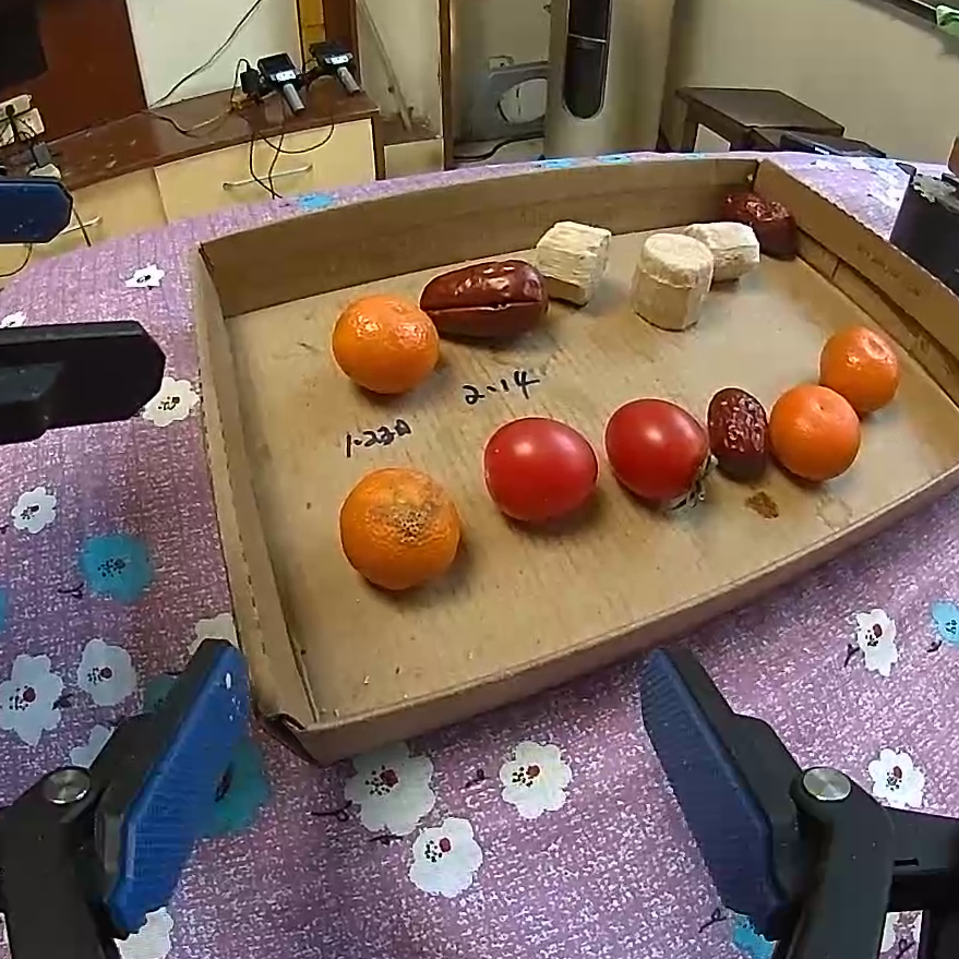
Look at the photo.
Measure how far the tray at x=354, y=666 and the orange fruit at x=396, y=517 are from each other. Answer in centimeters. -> 4.2 centimeters.
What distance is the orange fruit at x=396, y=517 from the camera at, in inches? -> 6.7 inches.
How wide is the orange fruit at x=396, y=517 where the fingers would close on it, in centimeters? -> 3.1 centimeters.
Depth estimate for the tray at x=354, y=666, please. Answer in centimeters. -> 17.3 centimeters.
